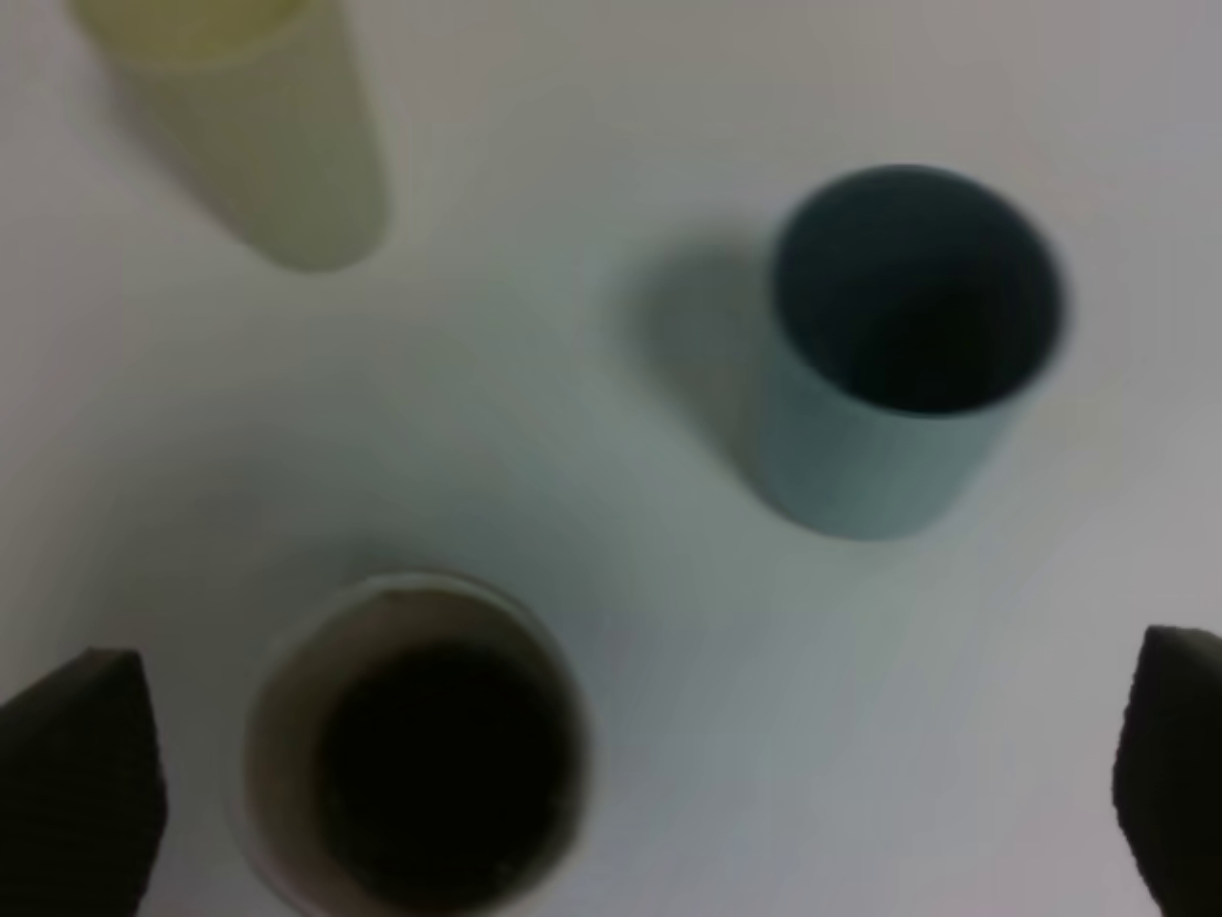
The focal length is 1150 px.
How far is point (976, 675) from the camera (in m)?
0.322
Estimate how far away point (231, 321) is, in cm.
38.1
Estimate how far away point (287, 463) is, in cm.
35.8
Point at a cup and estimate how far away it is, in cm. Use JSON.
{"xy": [919, 310], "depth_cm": 31.2}
